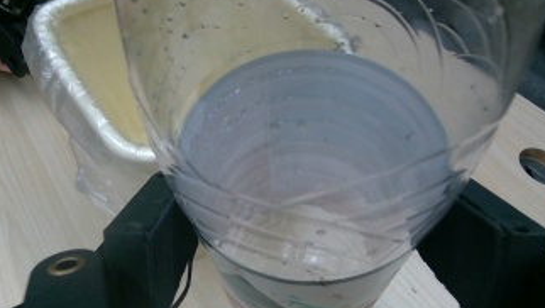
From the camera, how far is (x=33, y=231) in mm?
293

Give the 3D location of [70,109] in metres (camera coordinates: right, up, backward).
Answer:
(-0.103, 0.023, -0.187)

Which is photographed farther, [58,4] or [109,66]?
[109,66]

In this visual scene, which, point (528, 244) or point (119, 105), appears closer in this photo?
point (528, 244)

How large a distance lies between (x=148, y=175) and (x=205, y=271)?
138 mm

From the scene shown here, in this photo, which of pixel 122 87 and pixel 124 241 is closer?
pixel 124 241

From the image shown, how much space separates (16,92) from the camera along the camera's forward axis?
383 millimetres

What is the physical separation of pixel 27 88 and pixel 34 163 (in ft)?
0.34

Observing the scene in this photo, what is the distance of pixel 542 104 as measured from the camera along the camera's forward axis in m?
1.40

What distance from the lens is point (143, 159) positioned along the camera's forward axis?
170 millimetres

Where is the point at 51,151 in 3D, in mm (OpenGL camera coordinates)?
(-205, 2, -341)

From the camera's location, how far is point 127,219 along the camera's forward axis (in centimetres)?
7.2

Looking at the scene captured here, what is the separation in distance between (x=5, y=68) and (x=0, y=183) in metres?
0.12

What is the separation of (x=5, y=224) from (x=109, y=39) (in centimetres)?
17.2

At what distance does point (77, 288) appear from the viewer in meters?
0.06

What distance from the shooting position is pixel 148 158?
170mm

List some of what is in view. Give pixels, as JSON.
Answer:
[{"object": "ribbed wall", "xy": [313, 215]}]

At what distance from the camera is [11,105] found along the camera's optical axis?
372mm
